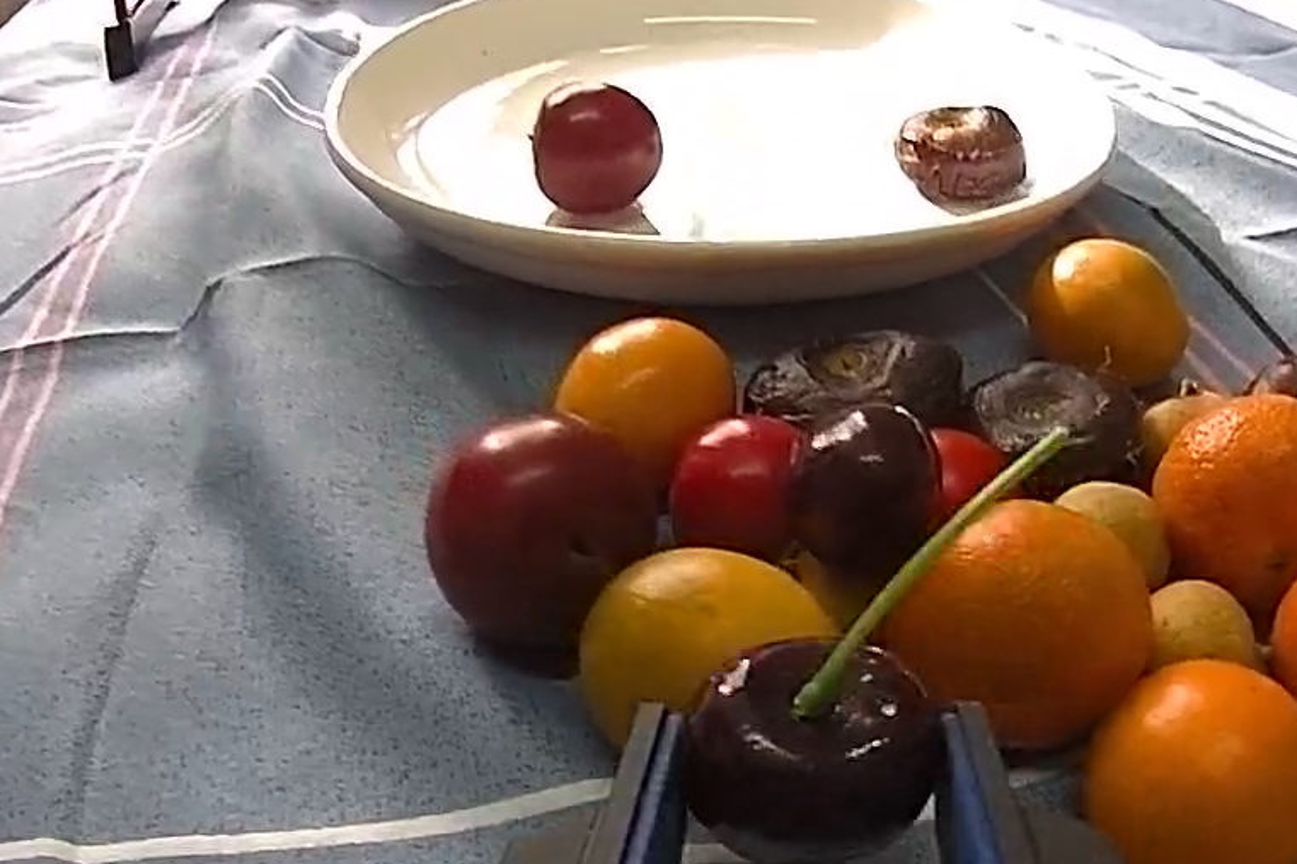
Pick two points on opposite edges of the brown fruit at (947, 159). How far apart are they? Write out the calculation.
Physical size ~ 3.9 cm
Opposite edges: (901, 168), (1024, 145)
Apparent size = sqrt((1024 - 901)**2 + (168 - 145)**2) = 125 px
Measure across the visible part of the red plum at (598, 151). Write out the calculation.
Physical size ~ 3.6 cm
Opposite edges: (533, 156), (661, 148)
Apparent size = sqrt((661 - 533)**2 + (156 - 148)**2) = 128 px
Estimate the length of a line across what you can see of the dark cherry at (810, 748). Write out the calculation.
Physical size ~ 2.8 cm
Opposite edges: (685, 748), (943, 748)
Apparent size = 943 - 685 = 258 px
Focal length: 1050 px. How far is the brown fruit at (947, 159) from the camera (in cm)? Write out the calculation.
Distance from the camera = focal length * physical size / apparent size = 1050 * 3.9 / 125 = 32.8 cm
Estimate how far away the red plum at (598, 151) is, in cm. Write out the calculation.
Distance from the camera = focal length * physical size / apparent size = 1050 * 3.6 / 128 = 29.5 cm
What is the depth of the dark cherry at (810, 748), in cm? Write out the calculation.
Distance from the camera = focal length * physical size / apparent size = 1050 * 2.8 / 258 = 11.4 cm
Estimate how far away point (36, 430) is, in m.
0.217
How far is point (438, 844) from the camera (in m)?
0.152
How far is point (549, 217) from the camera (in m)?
0.290
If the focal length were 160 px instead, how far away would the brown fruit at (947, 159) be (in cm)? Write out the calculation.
Distance from the camera = focal length * physical size / apparent size = 160 * 3.9 / 125 = 5.0 cm
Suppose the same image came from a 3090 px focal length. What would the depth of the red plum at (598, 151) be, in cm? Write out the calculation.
Distance from the camera = focal length * physical size / apparent size = 3090 * 3.6 / 128 = 86.9 cm
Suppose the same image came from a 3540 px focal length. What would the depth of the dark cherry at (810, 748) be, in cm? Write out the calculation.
Distance from the camera = focal length * physical size / apparent size = 3540 * 2.8 / 258 = 38.4 cm
